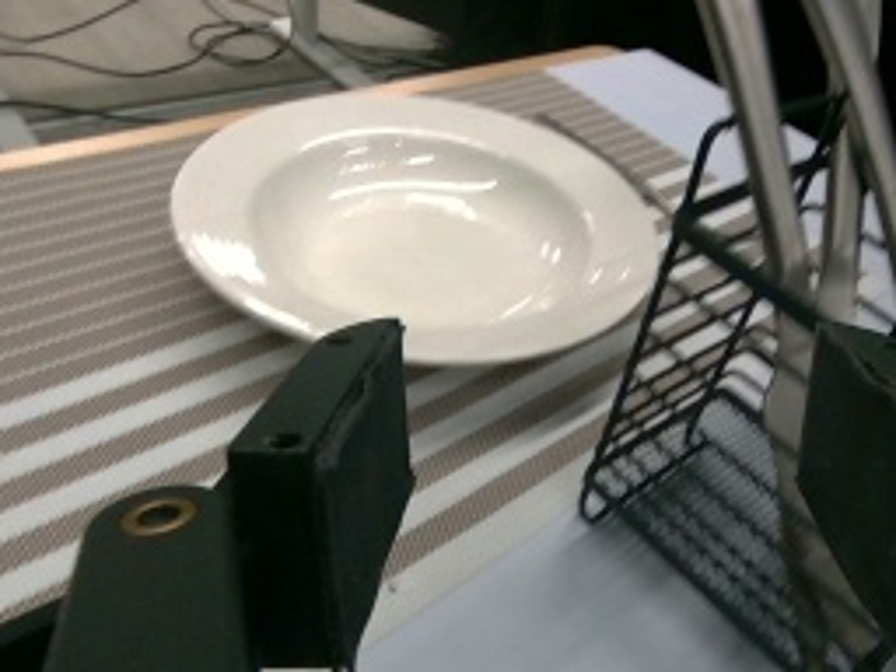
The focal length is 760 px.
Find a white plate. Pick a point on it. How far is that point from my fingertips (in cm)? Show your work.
Where the fingertips would meet: pixel (593, 355), depth ≈ 10.8 cm
White plate: pixel (414, 208), depth ≈ 38.3 cm
Ahead = object depth - fingertip depth = 38.3 - 10.8 = 27.5 cm
Right of the fingertips ≈ -7.8 cm
Down from the fingertips ≈ -8.7 cm
Distance = √(ahead² + right² + down²) = √(27.5² + (-7.8)² + (-8.7)²) = 29.9 cm
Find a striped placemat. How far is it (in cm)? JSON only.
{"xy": [47, 379], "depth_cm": 27.3}
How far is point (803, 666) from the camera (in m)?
0.217
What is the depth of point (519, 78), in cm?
54.1
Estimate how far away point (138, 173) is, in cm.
37.4
